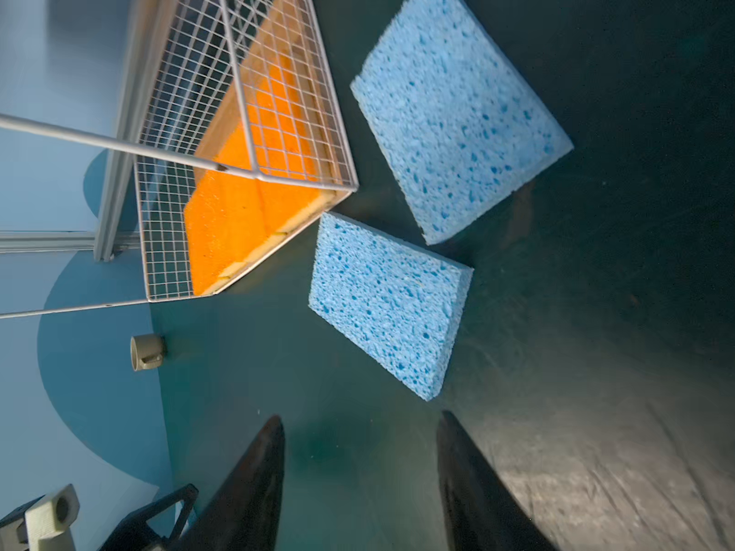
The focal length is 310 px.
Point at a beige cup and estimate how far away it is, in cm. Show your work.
Position in the image: (147, 345)
Edges: (145, 335), (150, 368)
Span in the image = √((150 - 145)² + (368 - 335)²) = 33 px
Physical span ≈ 6.4 cm
Depth = focal length × physical span / span in the image = 310 × 6.4 / 33 = 60.1 cm
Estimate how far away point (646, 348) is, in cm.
12.0
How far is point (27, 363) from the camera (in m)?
0.64
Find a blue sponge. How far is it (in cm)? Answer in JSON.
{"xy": [469, 134], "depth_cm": 15.2}
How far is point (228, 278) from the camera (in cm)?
35.3
